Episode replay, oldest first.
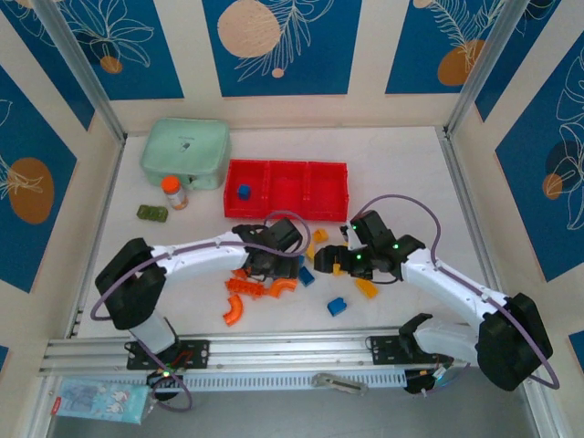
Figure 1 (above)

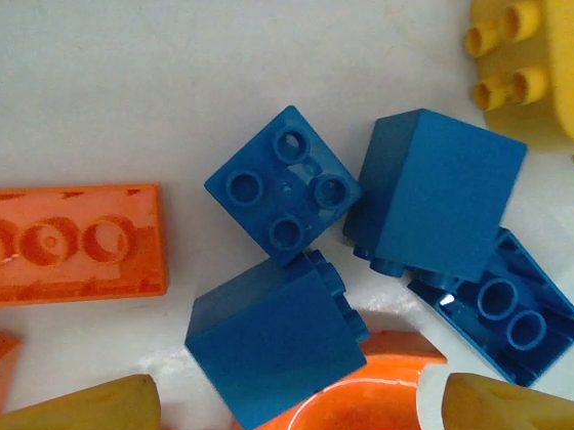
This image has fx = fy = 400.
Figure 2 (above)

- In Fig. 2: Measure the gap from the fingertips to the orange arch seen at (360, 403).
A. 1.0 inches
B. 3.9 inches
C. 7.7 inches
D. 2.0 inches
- D
